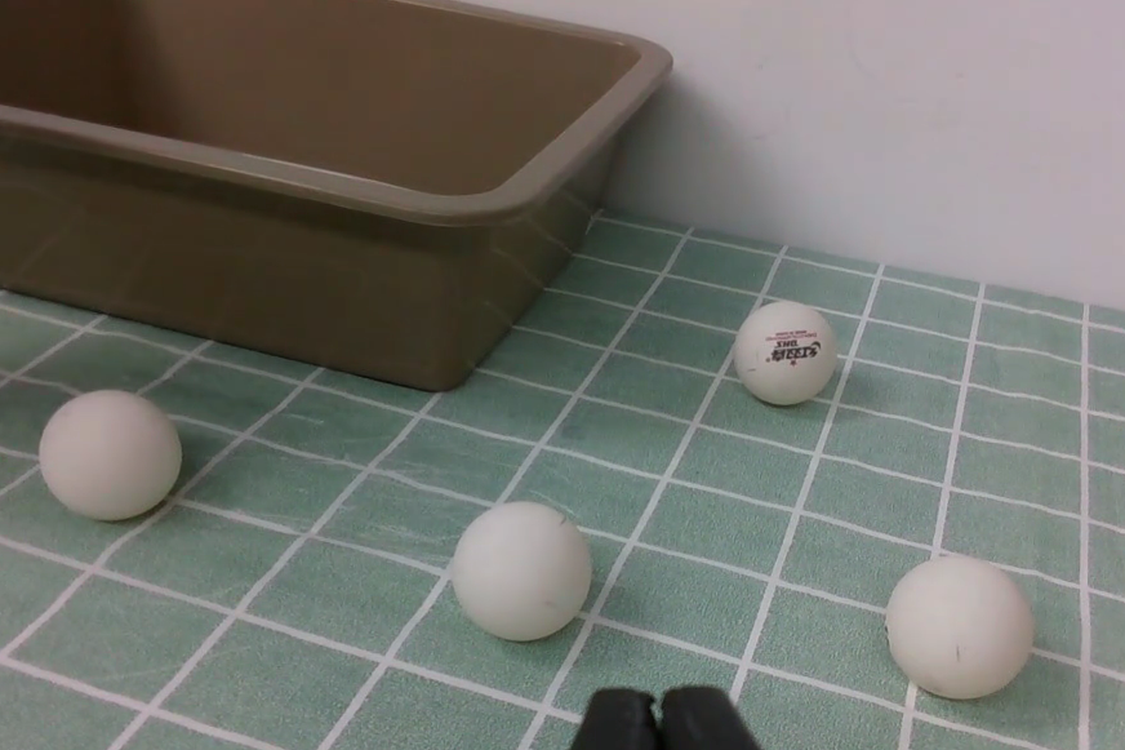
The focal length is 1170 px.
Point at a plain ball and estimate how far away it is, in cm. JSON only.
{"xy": [111, 449], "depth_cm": 35.4}
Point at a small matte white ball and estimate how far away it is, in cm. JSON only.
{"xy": [524, 550], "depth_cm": 32.6}
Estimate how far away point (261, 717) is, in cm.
31.5
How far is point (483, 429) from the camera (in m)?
0.436
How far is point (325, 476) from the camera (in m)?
0.403
